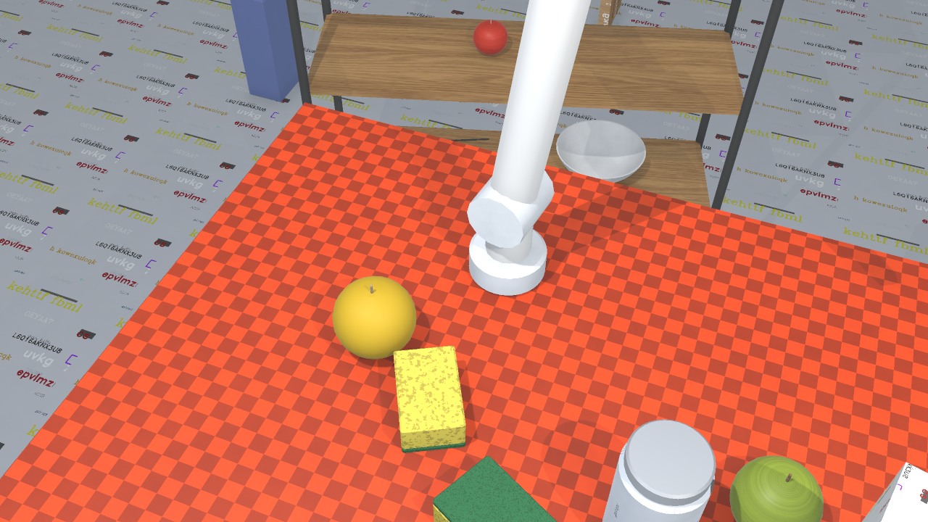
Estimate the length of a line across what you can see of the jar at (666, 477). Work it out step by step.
True size ≈ 7.2 cm
Edge pixels: (617, 465), (712, 490)
Apparent size = √((712 − 617)² + (490 − 465)²) = 98 px
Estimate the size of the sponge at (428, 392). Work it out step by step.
True size ≈ 9.6 cm
Edge pixels: (425, 348), (434, 449)
Apparent size = √((434 − 425)² + (449 − 348)²) = 101 px
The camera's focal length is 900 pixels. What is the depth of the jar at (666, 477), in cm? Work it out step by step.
Depth = focal length × true size ÷ apparent size = 900 × 7.2 ÷ 98 = 66.1 cm
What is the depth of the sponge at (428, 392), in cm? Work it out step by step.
Depth = focal length × true size ÷ apparent size = 900 × 9.6 ÷ 101 = 85.5 cm
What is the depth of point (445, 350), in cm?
85.8
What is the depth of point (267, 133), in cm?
243.9
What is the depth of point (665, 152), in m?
1.95
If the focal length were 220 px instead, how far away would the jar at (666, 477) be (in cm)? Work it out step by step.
Depth = focal length × true size ÷ apparent size = 220 × 7.2 ÷ 98 = 16.2 cm
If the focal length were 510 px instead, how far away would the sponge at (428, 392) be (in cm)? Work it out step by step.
Depth = focal length × true size ÷ apparent size = 510 × 9.6 ÷ 101 = 48.5 cm
